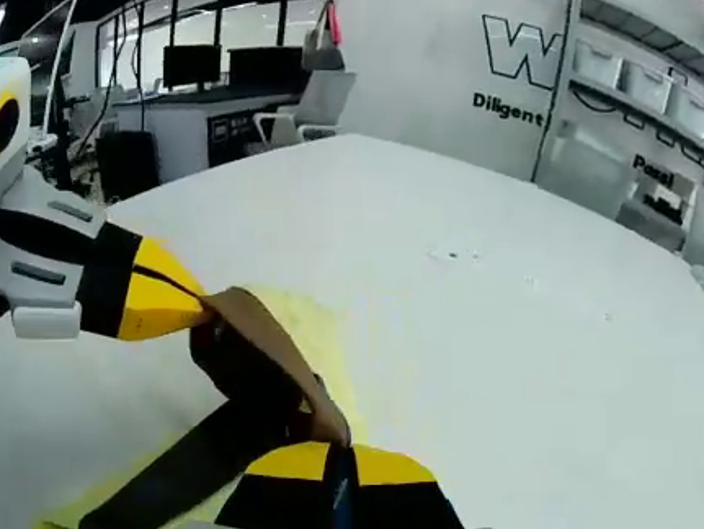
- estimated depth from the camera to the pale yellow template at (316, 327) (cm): 27.7
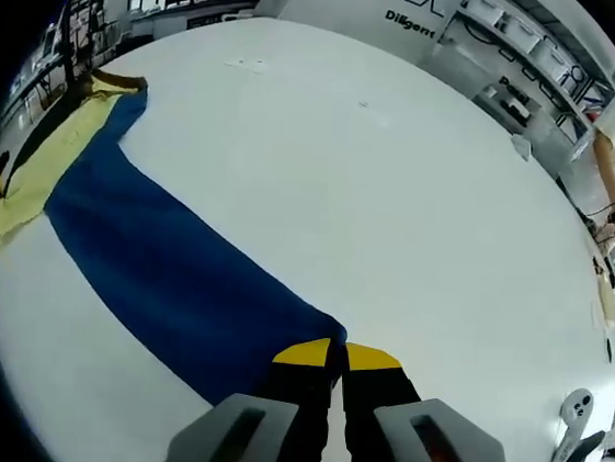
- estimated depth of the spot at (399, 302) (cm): 14.8
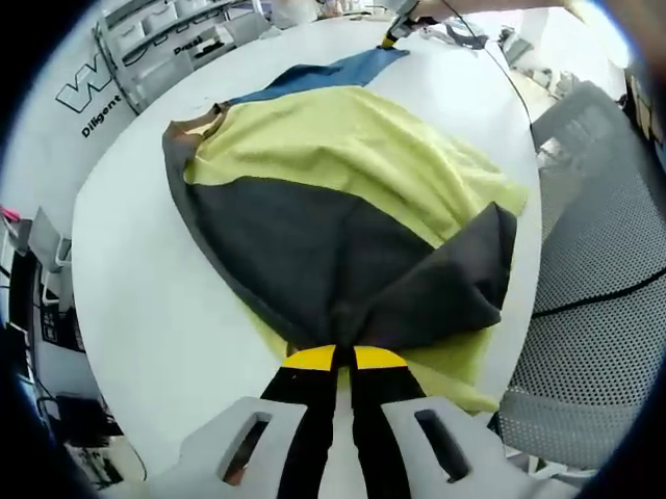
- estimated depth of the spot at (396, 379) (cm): 7.2
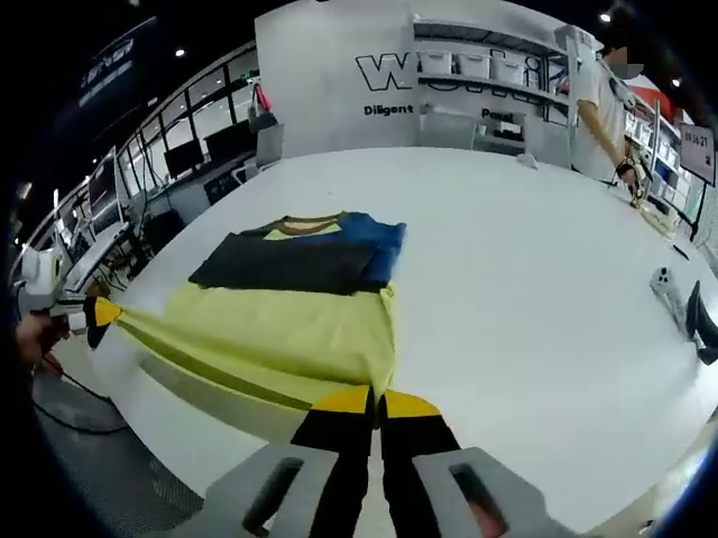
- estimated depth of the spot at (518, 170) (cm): 64.6
